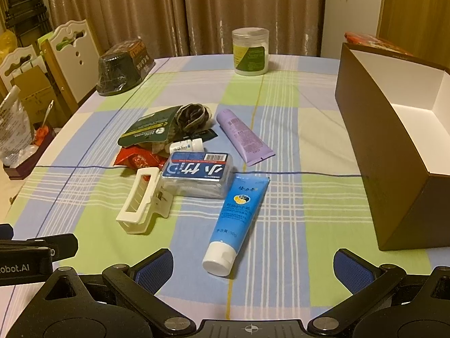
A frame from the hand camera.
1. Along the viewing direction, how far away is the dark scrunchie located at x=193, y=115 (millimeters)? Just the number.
361
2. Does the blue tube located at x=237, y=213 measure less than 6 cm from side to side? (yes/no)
Yes
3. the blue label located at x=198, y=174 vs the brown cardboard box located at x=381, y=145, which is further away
blue label
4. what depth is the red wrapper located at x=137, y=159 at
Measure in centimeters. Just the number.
32.1
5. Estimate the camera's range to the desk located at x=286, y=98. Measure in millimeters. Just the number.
460
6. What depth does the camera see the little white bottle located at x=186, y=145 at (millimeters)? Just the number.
335
